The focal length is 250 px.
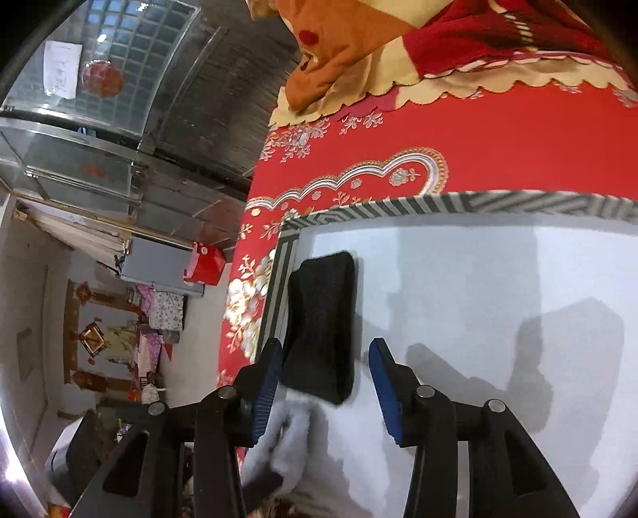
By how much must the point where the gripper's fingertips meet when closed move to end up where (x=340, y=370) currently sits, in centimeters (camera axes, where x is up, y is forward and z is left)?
(-2.2, 2.7, -1.1)

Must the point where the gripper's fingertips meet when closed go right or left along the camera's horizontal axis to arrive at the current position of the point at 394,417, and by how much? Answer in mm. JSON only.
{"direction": "right", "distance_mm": 24}

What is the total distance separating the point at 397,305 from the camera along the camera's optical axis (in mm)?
157

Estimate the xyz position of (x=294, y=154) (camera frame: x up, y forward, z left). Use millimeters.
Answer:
(169, 293, 36)

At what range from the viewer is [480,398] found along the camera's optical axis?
0.106 metres

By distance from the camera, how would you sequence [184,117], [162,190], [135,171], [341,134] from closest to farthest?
[341,134]
[184,117]
[135,171]
[162,190]

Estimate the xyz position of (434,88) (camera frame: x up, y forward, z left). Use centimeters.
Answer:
(18.1, 15.7, -10.4)

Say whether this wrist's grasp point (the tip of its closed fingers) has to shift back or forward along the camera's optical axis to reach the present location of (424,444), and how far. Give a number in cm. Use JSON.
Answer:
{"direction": "back", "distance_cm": 7.5}

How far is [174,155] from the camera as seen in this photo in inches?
31.72

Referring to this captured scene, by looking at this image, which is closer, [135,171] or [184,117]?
[184,117]

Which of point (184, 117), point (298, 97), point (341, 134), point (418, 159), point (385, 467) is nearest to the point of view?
point (385, 467)

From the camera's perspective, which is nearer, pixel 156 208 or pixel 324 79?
pixel 324 79

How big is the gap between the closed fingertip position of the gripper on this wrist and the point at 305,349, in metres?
0.034

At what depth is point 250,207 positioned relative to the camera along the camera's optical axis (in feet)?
1.032

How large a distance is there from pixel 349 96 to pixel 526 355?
11.86 inches

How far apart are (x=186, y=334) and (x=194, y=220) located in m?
1.886

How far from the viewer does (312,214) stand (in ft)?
0.593

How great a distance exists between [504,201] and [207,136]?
0.932 meters

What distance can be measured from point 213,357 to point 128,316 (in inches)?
146.80

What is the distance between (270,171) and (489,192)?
292 mm

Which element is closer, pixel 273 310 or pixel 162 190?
pixel 273 310

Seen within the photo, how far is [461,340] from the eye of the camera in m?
0.122

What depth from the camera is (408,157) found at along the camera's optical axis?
6.84 inches

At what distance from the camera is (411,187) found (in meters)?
0.167

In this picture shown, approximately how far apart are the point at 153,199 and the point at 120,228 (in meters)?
1.220

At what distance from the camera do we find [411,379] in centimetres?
8.6

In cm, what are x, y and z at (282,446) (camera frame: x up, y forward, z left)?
(-11.9, 14.9, 2.9)
